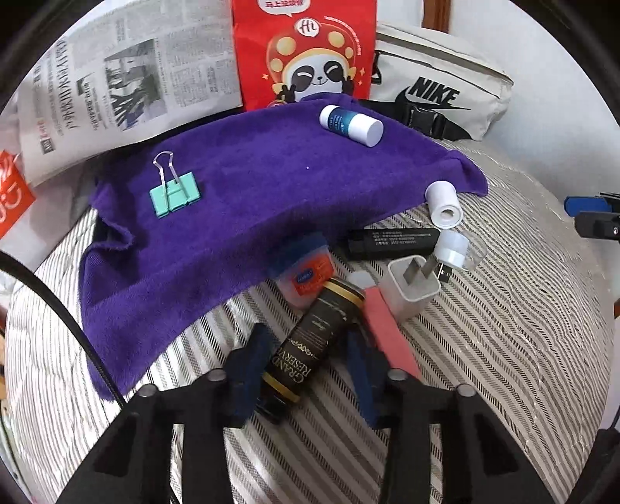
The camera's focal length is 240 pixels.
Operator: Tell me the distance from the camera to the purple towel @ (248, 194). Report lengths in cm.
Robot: 18.9
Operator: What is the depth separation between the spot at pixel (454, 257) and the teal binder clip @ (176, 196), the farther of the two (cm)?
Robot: 4.5
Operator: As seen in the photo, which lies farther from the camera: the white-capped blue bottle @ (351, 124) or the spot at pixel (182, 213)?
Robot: white-capped blue bottle @ (351, 124)
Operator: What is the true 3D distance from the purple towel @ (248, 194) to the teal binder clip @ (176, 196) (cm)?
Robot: 6.4
